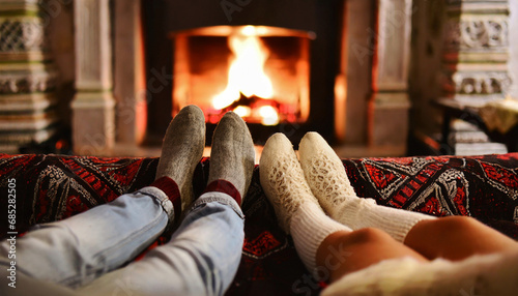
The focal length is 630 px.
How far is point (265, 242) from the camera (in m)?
1.183
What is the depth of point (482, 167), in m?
1.338
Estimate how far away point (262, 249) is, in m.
1.159
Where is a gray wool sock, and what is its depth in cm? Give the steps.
Location: (182, 150)
Edges: (181, 207), (190, 106)
Span in pixels = √((190 − 181)² + (207 − 106)²) = 101 px
Physical span ≈ 22.0 cm
Distance = focal length × physical span ÷ span in pixels = 630 × 22.0 ÷ 101 = 137.2 cm
